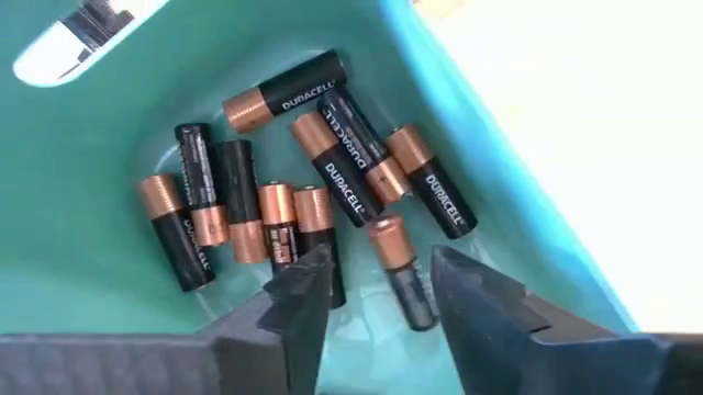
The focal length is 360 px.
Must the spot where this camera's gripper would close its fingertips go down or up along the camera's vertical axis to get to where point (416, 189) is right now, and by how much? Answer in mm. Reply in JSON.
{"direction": "up", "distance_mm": 23}

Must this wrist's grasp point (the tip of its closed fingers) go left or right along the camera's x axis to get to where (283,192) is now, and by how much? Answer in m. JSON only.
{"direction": "left", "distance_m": 0.037}

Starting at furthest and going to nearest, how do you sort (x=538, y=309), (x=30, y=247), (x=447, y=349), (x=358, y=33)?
(x=447, y=349) → (x=358, y=33) → (x=30, y=247) → (x=538, y=309)

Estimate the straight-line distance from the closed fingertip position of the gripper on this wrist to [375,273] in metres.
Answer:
0.047

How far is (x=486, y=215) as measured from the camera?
0.143 metres

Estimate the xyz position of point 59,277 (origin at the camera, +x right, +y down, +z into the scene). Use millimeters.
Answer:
(-90, 24, 108)

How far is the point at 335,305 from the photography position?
14.3 cm

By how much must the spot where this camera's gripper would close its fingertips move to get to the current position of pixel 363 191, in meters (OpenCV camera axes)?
(-0.007, -0.023, 0.026)

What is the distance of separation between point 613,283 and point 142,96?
19.9cm

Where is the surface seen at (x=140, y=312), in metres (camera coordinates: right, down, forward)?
(-0.076, 0.040, 0.125)

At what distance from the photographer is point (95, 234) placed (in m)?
0.122

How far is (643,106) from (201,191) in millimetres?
182

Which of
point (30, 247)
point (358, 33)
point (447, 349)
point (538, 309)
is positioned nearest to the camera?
point (538, 309)

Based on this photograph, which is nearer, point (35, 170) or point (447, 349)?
point (35, 170)

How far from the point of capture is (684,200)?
14.9 centimetres

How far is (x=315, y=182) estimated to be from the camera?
0.145 m

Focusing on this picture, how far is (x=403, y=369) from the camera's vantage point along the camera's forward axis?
0.159 m

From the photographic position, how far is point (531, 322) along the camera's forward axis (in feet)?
0.204

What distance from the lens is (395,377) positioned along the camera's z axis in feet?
0.522

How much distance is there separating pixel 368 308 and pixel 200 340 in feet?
0.419

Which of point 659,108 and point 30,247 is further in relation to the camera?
point 659,108

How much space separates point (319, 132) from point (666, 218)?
151 mm

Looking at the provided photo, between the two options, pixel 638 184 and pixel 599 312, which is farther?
pixel 638 184

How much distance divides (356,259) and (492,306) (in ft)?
0.285

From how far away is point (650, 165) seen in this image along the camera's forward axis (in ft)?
0.486

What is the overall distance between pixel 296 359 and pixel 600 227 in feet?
0.479

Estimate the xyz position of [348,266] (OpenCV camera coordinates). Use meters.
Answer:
(-0.002, 0.028, 0.152)
